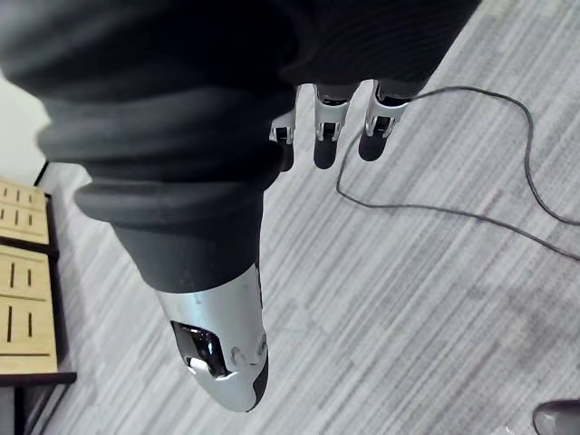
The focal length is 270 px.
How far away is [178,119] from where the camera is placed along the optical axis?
0.186ft

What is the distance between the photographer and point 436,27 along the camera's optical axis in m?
0.072

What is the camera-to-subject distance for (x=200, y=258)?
0.250ft

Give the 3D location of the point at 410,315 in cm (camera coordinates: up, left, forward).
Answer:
(-19.3, -28.0, 59.5)

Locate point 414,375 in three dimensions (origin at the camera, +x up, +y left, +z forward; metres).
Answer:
(-0.301, -0.268, 0.554)

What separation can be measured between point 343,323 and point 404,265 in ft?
0.665

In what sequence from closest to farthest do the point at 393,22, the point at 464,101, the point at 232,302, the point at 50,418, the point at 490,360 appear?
the point at 393,22, the point at 232,302, the point at 490,360, the point at 464,101, the point at 50,418

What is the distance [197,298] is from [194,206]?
3.9 centimetres

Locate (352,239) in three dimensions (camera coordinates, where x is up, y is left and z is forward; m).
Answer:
(-0.033, -0.188, 0.739)

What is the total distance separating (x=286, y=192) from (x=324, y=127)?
811mm

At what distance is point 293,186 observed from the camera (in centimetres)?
96.4

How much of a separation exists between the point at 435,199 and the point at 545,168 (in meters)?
0.210

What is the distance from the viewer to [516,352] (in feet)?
1.578

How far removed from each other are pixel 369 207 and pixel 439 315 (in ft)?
1.025

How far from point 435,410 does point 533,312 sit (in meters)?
0.256

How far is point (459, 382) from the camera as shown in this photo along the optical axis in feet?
1.672

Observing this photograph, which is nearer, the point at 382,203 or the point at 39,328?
the point at 382,203

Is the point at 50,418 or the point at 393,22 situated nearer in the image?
the point at 393,22

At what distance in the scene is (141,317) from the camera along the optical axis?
1252 millimetres

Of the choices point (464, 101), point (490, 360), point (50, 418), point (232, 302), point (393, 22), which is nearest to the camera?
point (393, 22)

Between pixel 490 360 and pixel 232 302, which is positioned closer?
pixel 232 302

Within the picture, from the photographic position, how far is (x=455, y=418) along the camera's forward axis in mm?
494

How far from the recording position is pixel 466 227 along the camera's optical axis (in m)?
0.596
